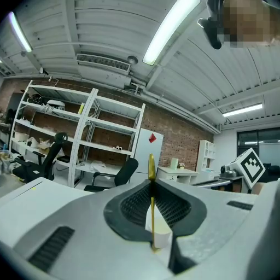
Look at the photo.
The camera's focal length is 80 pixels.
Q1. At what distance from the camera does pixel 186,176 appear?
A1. Pixel 186,176 sits about 7 ft away.

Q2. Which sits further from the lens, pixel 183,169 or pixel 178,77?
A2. Pixel 183,169, I'd say.

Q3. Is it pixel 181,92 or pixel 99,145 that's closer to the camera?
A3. pixel 99,145

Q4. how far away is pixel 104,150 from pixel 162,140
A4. The distance is about 5 ft.

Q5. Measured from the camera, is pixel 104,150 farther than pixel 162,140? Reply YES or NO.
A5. YES.

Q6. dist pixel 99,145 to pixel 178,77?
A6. Around 7 ft.

